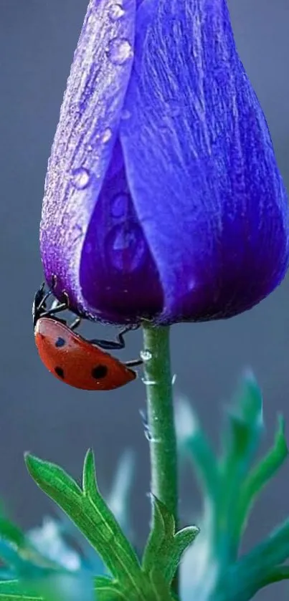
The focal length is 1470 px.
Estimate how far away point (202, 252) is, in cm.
7.7
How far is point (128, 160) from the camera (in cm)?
7.6
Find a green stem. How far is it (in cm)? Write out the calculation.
Position in the image: (160, 418)
Edges: (153, 328), (175, 588)
Size in the image = √((175 − 153)² + (588 − 328)²) = 261 px
True size ≈ 1.4 cm
Depth = focal length × true size ÷ size in the image = 1470 × 1.4 ÷ 261 = 7.9 cm
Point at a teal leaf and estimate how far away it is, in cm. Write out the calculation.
Position in the image: (237, 459)
Edges: (221, 552), (252, 376)
Size in the image = √((252 − 221)² + (552 − 376)²) = 179 px
True size ≈ 1.1 cm
Depth = focal length × true size ÷ size in the image = 1470 × 1.1 ÷ 179 = 9.0 cm
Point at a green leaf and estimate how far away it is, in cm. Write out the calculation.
Position in the image: (90, 517)
Edges: (31, 455), (142, 597)
Size in the image = √((142 − 31)² + (597 − 455)²) = 180 px
True size ≈ 1.0 cm
Depth = focal length × true size ÷ size in the image = 1470 × 1.0 ÷ 180 = 8.2 cm
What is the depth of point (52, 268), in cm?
7.9
